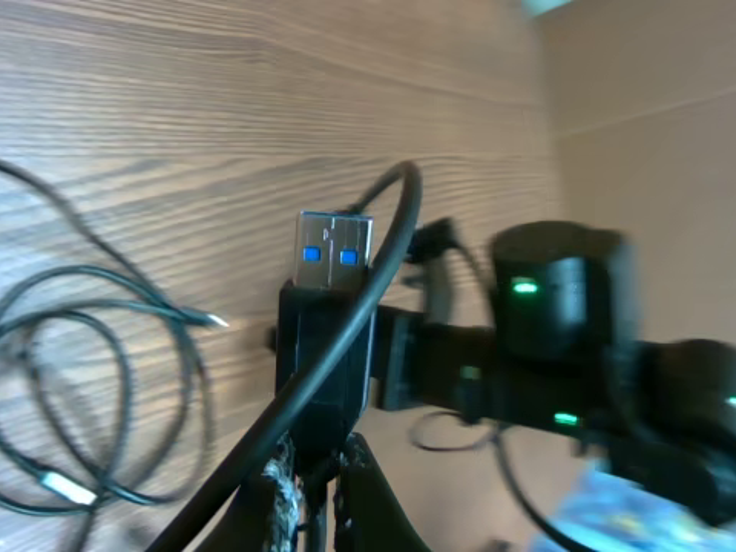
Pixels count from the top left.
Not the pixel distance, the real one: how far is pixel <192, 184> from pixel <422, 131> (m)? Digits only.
0.320
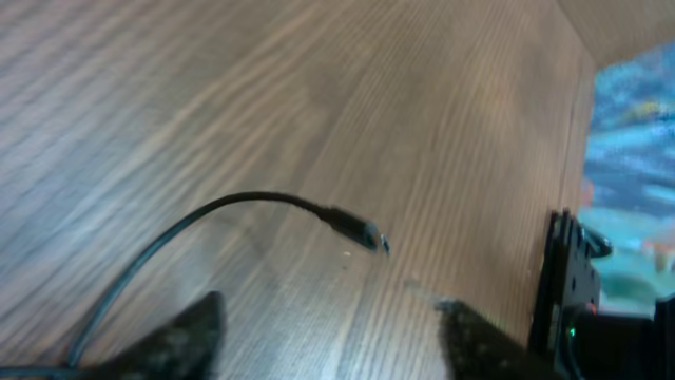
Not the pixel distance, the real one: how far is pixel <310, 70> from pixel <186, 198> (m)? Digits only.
0.133
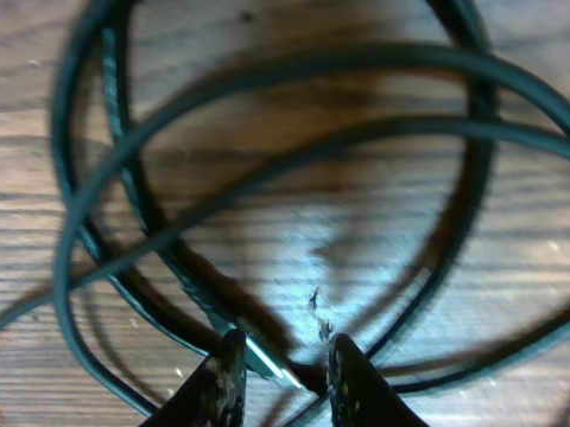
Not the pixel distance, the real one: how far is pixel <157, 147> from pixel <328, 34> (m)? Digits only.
0.046
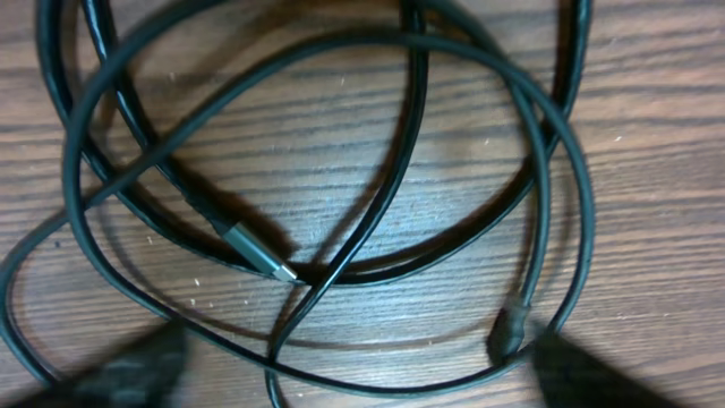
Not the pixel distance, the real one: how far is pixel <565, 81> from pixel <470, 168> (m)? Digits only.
0.035
